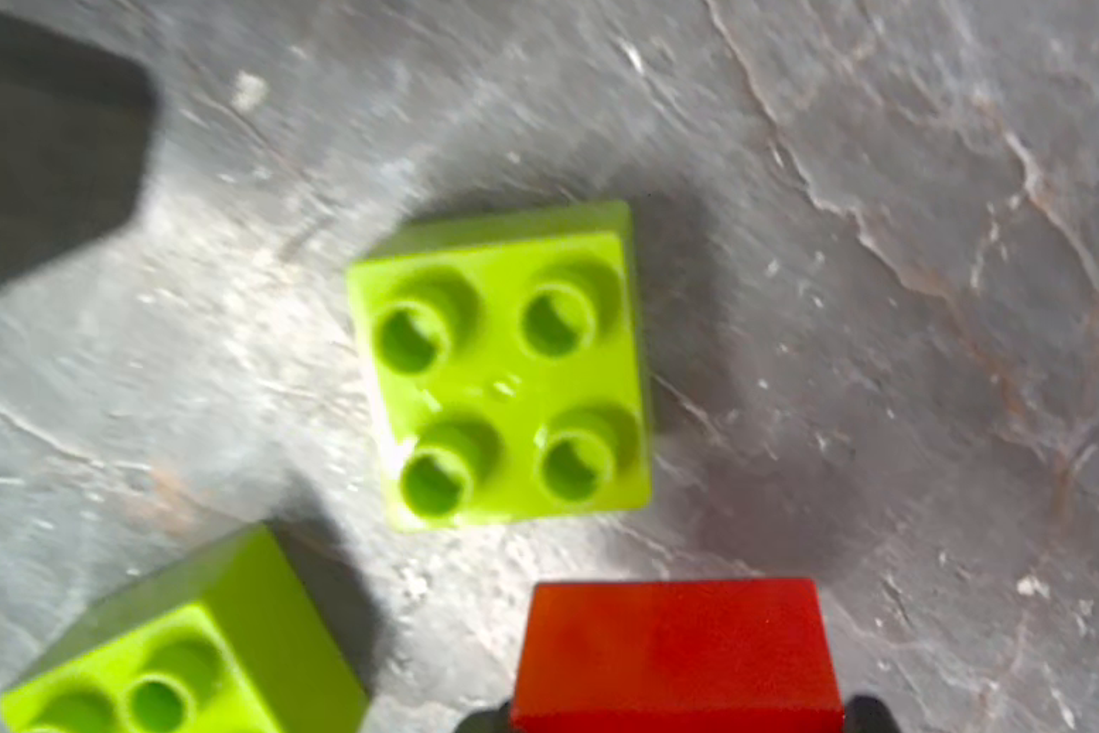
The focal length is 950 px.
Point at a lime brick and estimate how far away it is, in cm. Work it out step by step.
Location: (505, 371)
Edge pixels: (372, 381), (641, 353)
Size in pixels = √((641 − 372)² + (381 − 353)²) = 270 px
Real size ≈ 3.1 cm
Distance from the camera = focal length × real size ÷ size in pixels = 950 × 3.1 ÷ 270 = 10.9 cm
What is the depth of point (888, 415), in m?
0.13
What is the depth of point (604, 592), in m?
0.11
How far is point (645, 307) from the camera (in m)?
0.13
